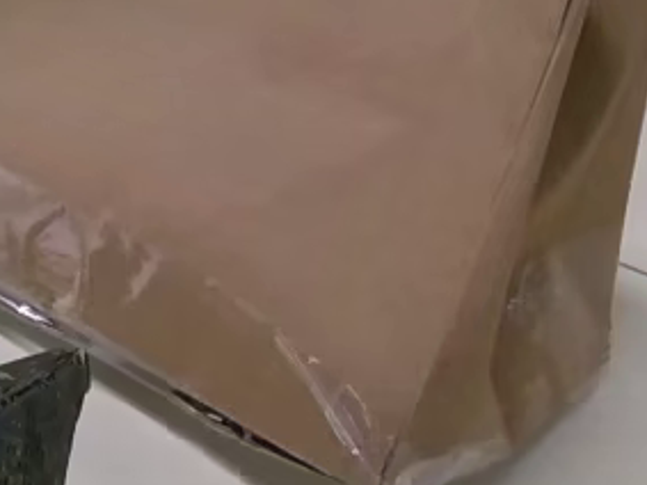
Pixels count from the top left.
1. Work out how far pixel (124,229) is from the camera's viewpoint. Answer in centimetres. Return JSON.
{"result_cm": 21.1}
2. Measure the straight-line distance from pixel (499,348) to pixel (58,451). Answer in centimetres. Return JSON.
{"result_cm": 11.4}
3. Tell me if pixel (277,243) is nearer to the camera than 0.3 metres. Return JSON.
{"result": true}
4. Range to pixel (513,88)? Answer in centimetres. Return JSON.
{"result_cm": 17.3}
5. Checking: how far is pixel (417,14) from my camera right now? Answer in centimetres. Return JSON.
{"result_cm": 18.6}
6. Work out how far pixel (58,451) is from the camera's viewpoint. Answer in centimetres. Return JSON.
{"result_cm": 9.4}
